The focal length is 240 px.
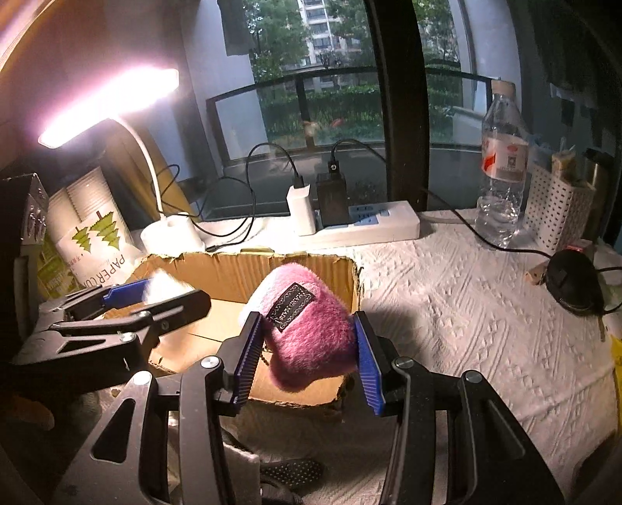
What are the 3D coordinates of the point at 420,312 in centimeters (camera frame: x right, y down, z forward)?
(11.3, 5.8, 21.5)

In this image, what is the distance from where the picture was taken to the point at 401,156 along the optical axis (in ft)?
1.20

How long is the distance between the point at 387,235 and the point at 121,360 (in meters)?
0.31

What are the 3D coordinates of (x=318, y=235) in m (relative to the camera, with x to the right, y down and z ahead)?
(0.015, -0.024, 0.319)

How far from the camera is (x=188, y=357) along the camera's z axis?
0.700 ft

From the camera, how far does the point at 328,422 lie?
0.15 metres

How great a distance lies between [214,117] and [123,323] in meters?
0.47

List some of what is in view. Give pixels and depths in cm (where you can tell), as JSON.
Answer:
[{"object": "pink plush", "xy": [311, 330], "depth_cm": 10.5}, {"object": "water bottle", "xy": [502, 163]}]

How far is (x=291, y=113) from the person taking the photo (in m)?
0.40

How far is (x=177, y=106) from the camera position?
38.3cm

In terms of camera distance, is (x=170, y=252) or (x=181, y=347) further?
(x=170, y=252)

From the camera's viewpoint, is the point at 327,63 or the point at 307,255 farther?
the point at 327,63

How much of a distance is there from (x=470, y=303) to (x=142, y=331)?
0.910 feet

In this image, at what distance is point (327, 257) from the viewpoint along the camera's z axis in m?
0.21

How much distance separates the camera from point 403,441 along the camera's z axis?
42 mm

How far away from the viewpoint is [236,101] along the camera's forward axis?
1.288ft

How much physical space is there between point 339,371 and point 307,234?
23.3 centimetres

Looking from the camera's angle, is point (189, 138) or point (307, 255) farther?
point (189, 138)
